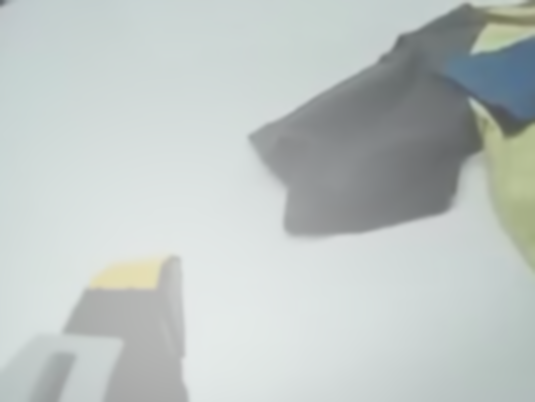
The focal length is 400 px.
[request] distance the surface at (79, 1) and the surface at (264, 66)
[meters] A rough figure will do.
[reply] Roughly 0.57 meters.
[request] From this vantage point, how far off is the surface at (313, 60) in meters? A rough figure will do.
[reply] Roughly 0.35 meters.
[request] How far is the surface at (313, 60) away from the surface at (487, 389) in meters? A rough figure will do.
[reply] Roughly 0.30 meters.
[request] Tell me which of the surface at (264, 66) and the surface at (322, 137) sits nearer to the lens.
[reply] The surface at (322, 137).
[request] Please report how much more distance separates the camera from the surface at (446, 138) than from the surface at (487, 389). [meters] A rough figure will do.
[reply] Roughly 0.08 meters.
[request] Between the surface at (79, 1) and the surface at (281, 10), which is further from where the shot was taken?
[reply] The surface at (79, 1).
